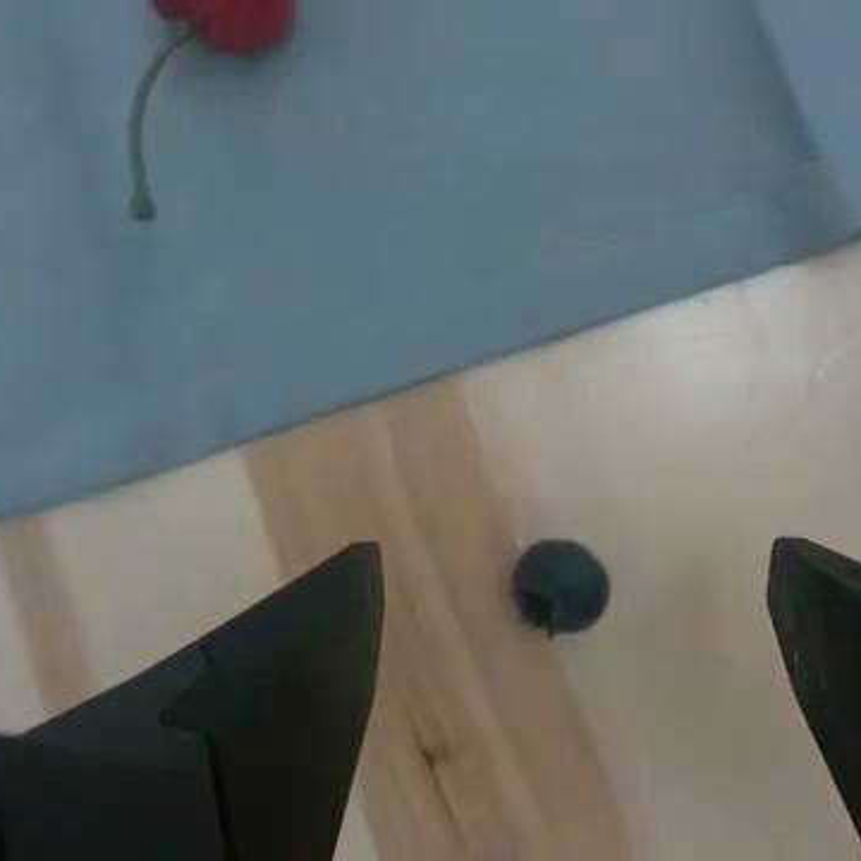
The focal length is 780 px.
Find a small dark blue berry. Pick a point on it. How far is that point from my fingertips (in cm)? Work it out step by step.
Where the fingertips would meet: at (579, 567), depth ≈ 10.9 cm
Small dark blue berry: at (563, 587), depth ≈ 11.9 cm
Forward = object depth - fingertip depth = 11.9 - 10.9 = 1.0 cm
Right of the fingertips ≈ -0.2 cm
Down from the fingertips ≈ 0.5 cm
Total distance = √(forward² + right² + down²) = √(1.0² + (-0.2)² + 0.5²) = 1.1 cm
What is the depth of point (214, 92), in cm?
13.2
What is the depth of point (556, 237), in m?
0.132
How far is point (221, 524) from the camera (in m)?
0.129
